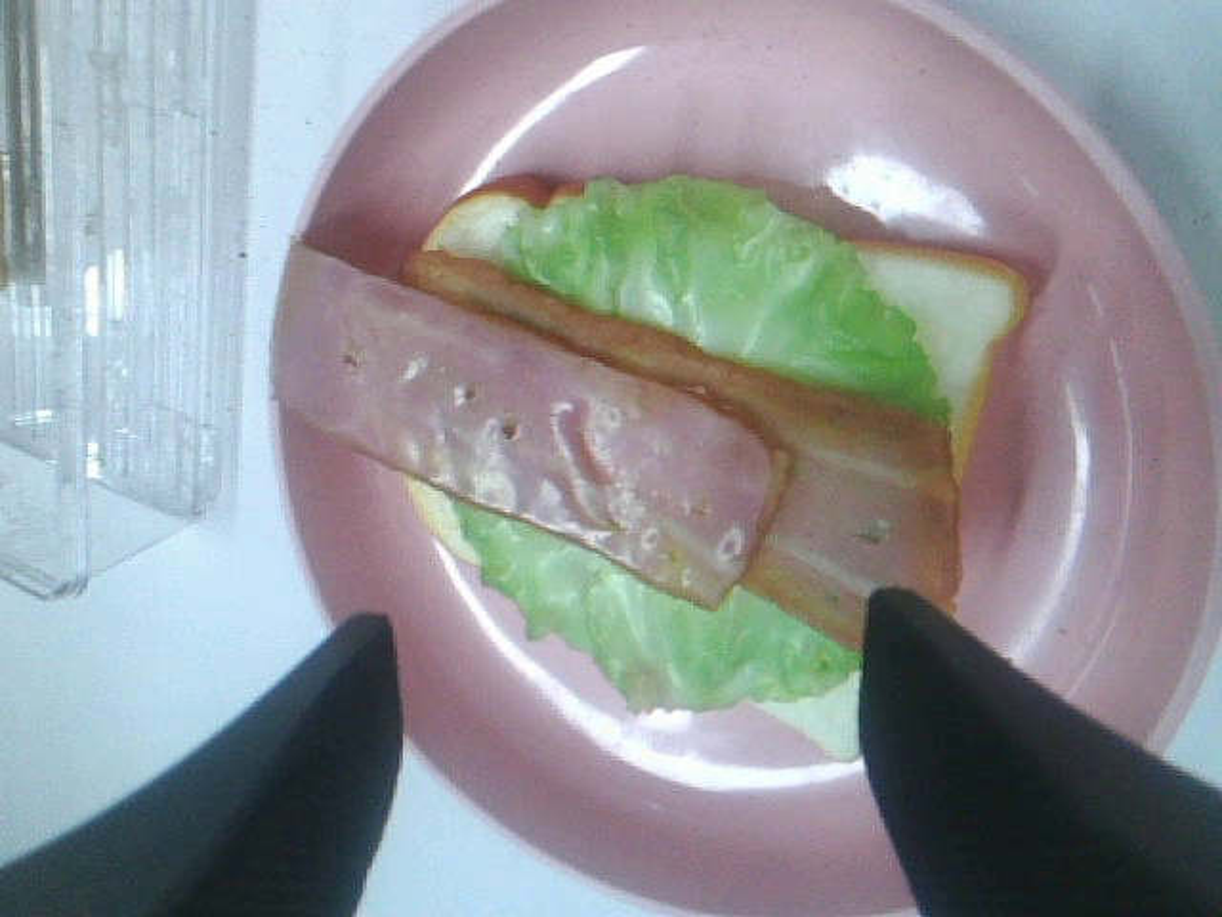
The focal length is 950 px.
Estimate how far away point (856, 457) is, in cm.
18.3
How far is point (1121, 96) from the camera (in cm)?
17.9
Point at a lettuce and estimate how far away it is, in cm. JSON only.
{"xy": [697, 258], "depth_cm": 18.8}
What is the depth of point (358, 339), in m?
0.219
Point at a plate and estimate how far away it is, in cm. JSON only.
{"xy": [881, 104], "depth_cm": 18.8}
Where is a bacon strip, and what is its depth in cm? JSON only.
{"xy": [455, 396], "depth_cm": 21.2}
